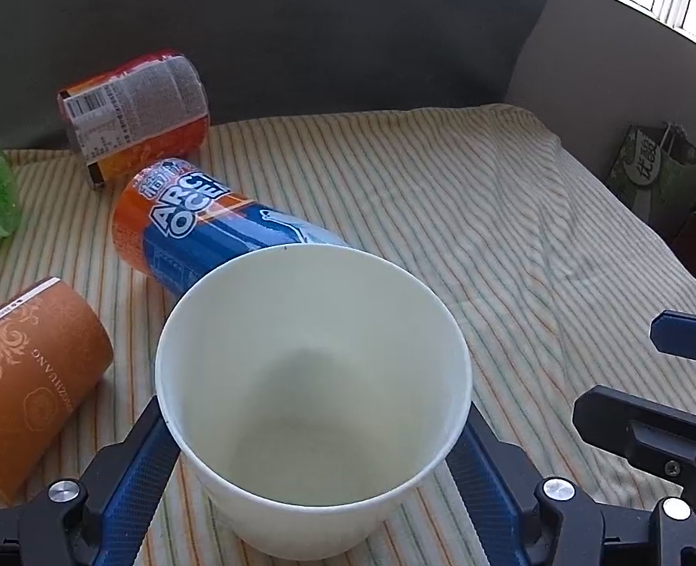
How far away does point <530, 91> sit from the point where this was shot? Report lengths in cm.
50 cm
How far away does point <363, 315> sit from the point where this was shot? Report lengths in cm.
13 cm
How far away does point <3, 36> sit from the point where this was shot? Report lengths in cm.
25 cm
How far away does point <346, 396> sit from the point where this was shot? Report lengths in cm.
15 cm
